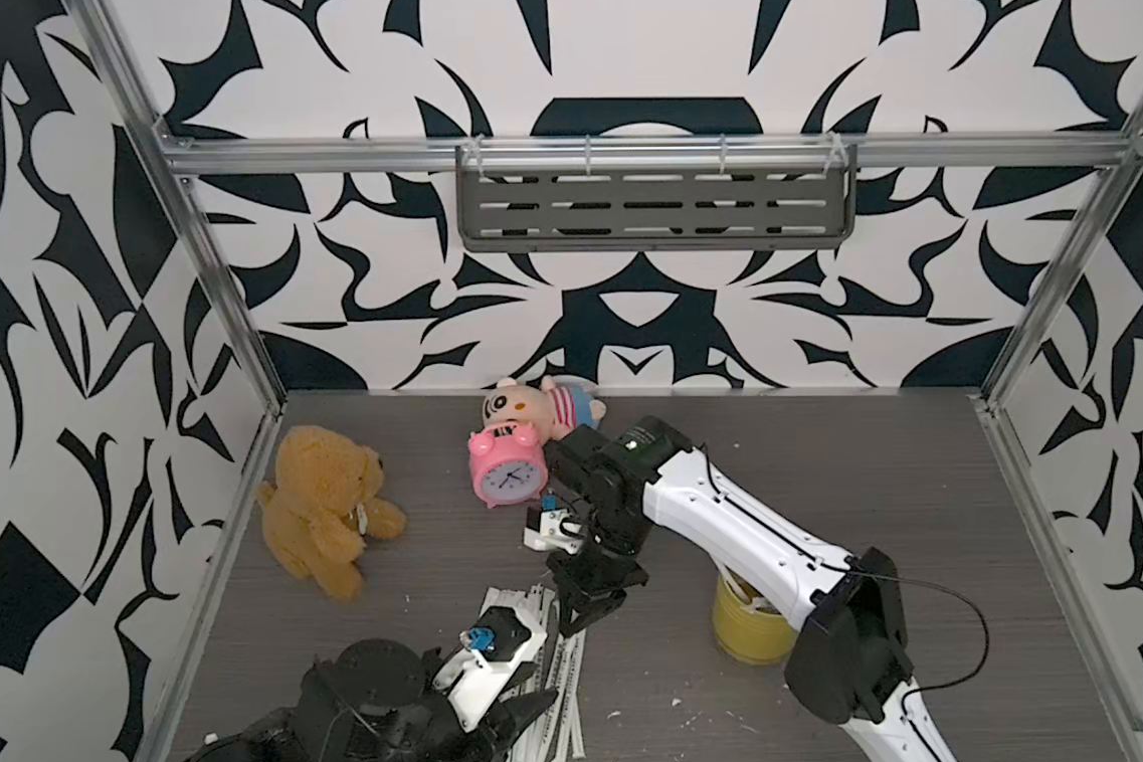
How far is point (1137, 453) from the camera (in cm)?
95.3
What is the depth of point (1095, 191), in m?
0.99
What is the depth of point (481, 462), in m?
1.02
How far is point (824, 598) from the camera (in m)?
0.58
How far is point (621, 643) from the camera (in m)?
0.96
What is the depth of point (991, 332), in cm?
118.6
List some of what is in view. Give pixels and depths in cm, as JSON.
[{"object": "brown teddy bear", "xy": [322, 504], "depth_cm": 88.1}]
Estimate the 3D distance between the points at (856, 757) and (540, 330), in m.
0.76
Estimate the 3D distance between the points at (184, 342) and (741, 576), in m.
0.83
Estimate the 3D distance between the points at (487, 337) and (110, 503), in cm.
55.1
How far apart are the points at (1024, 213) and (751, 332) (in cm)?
39.7
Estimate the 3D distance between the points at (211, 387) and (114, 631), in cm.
37.1
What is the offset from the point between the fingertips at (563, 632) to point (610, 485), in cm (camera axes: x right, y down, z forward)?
5.2, -16.7, -17.0
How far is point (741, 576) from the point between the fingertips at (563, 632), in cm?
27.6
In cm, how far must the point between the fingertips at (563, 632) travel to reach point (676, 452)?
28.1
